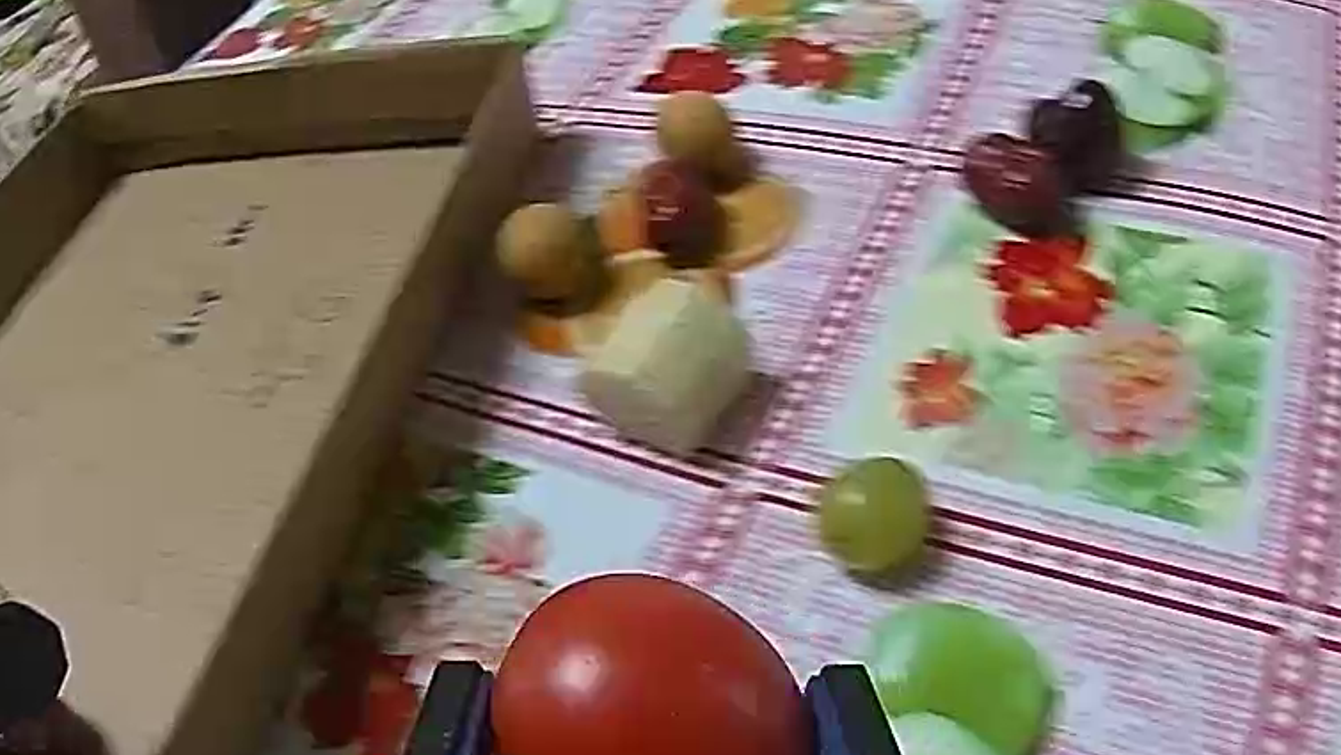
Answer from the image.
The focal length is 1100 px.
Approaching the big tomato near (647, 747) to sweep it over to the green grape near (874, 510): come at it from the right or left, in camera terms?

left

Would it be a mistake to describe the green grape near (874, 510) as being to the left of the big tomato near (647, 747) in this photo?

yes

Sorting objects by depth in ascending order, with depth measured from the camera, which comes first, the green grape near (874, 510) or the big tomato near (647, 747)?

the big tomato

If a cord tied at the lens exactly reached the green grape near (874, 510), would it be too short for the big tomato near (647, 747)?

no

